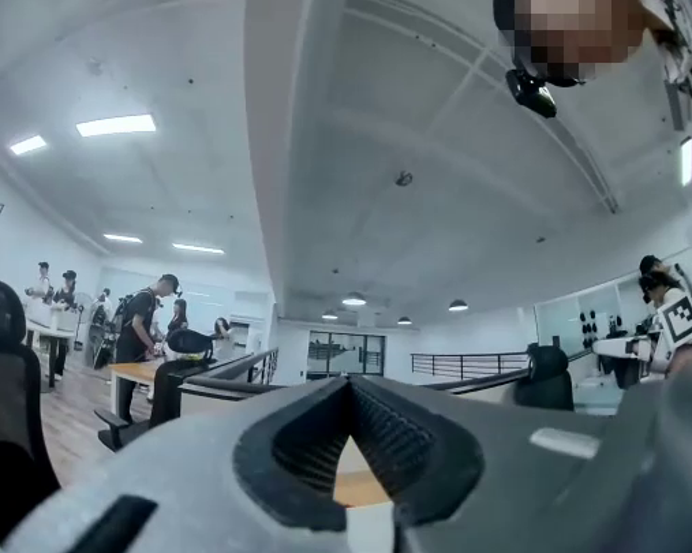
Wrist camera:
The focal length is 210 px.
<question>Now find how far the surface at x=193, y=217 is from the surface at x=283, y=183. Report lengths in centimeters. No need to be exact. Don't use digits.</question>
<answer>four hundred twenty-five centimetres</answer>
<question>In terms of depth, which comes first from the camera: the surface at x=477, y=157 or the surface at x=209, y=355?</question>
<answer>the surface at x=209, y=355</answer>
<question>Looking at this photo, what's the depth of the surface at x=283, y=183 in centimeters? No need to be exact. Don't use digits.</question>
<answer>one hundred thirty centimetres</answer>
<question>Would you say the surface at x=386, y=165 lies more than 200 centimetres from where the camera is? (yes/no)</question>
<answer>yes</answer>
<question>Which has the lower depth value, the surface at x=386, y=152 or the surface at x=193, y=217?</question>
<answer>the surface at x=386, y=152</answer>
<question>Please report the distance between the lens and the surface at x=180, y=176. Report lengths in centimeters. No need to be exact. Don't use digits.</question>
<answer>two hundred ninety-two centimetres</answer>
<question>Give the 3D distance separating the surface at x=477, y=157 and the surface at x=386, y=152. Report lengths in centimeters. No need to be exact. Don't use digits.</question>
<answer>one hundred twenty-eight centimetres</answer>
